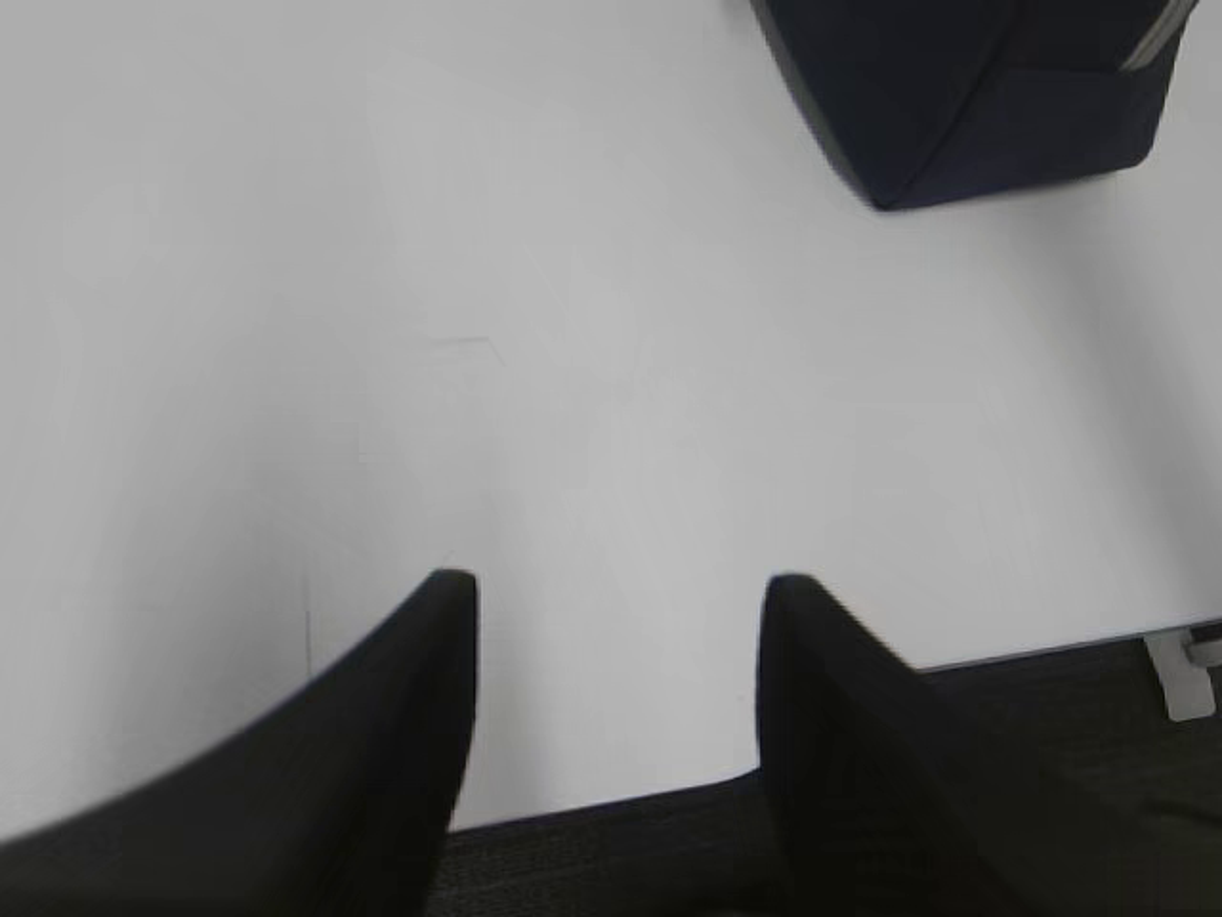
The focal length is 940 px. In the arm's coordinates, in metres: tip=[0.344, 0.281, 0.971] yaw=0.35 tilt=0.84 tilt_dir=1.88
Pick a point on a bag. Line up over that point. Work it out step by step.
Bag: at (951, 100)
Going straight down, the gripper lands at: (565, 882)
Gap right in the image: about 0.145 m
Gap up in the image: about 0.278 m
Image right, in the arm's axes = (cos(yaw), sin(yaw)) = (cos(0.35), sin(0.35)) = (0.939, 0.343)
Image up, in the arm's axes = (-sin(yaw), cos(yaw)) = (-0.343, 0.939)
Move = gap right * image right + gap up * image up = 0.145 * (0.939, 0.343) + 0.278 * (-0.343, 0.939) = (0.041, 0.311) m
Target = tip + move = (0.344, 0.281) + (0.041, 0.311) = (0.385, 0.592) m
Distance to move = sqrt(0.041^2 + 0.311^2) = 0.314 m
Lined up already (within 0.02 m)? 0.314 >= 0.02, so no
